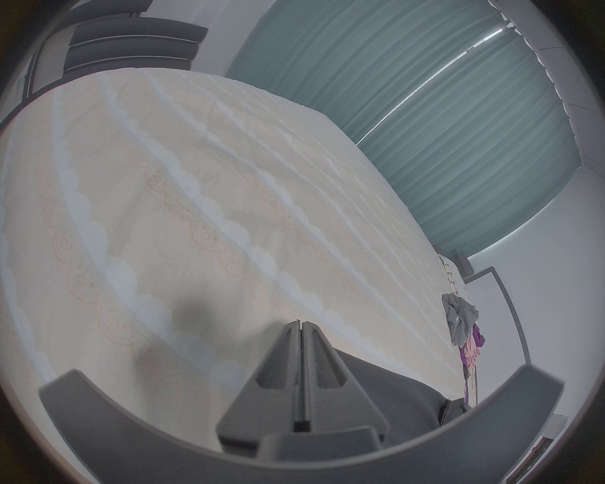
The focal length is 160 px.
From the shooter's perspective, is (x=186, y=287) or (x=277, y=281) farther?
(x=277, y=281)

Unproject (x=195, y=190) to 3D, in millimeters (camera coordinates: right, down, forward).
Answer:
(-83, -41, 111)

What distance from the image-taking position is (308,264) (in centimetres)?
15.2

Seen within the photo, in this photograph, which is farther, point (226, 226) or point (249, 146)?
point (249, 146)

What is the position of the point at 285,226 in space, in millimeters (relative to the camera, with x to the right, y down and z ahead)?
(-16, -15, 157)

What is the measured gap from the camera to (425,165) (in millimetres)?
1113

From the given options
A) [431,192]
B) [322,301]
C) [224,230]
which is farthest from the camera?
[431,192]

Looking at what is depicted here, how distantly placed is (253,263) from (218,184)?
0.08m

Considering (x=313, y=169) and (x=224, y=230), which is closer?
(x=224, y=230)

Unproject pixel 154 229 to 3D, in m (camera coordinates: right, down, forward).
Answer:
(-0.091, -0.008, 0.080)

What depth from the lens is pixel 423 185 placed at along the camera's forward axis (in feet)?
3.97

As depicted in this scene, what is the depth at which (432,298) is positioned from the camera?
0.41m

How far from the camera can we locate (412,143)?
106.4 cm

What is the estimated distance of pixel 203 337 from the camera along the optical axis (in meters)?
0.07

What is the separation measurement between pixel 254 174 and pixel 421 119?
5.099ft

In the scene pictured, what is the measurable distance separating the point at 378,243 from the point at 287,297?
0.23 meters

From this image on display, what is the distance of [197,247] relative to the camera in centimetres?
9.5

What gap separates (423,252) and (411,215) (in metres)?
0.47

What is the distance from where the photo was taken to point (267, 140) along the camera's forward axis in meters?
0.22

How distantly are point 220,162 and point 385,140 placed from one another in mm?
1491

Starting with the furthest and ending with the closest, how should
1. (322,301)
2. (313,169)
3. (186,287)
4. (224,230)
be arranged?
1. (313,169)
2. (322,301)
3. (224,230)
4. (186,287)

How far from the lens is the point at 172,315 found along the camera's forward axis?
0.224 feet

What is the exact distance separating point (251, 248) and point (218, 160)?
98 millimetres
